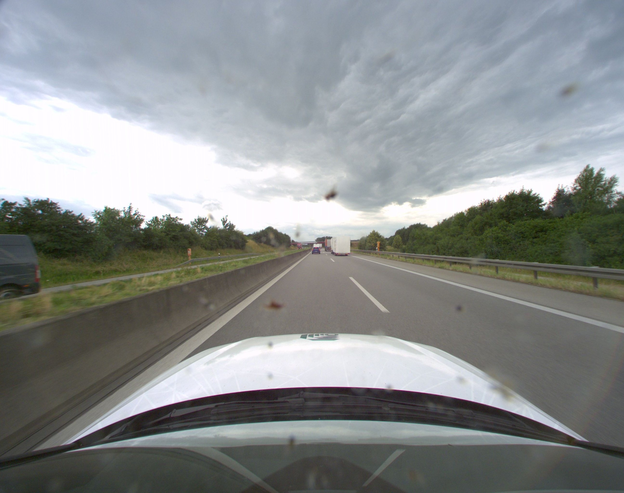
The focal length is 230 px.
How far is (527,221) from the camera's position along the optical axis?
112 feet

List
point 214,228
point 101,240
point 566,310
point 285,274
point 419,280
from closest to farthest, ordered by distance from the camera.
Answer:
point 566,310 < point 419,280 < point 285,274 < point 101,240 < point 214,228

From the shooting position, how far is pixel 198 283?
5145mm

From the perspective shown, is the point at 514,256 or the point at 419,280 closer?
the point at 419,280

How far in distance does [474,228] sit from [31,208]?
62.8 metres

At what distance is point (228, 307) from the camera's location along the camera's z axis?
19.7 feet

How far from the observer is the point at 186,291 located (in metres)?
4.68

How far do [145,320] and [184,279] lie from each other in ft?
7.29

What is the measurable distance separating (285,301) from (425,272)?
9.42 metres

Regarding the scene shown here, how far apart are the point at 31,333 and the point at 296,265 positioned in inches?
681

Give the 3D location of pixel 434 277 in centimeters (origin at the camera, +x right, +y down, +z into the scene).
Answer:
(547, 149, 1079)

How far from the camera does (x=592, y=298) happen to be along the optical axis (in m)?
6.34

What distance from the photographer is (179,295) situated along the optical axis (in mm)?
4420

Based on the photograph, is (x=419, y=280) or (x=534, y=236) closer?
(x=419, y=280)

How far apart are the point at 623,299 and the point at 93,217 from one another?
3746cm

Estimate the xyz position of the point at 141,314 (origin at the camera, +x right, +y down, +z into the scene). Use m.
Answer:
(-2.61, 1.02, 3.48)

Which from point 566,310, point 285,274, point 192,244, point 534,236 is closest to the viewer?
point 566,310

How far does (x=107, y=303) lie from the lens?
335 cm

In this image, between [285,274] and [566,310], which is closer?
[566,310]

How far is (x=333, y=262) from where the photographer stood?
858 inches

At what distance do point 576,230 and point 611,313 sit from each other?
96.8 feet

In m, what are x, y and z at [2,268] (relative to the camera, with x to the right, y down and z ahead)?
(-10.21, 0.74, 7.60)

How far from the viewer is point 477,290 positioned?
7.65 metres
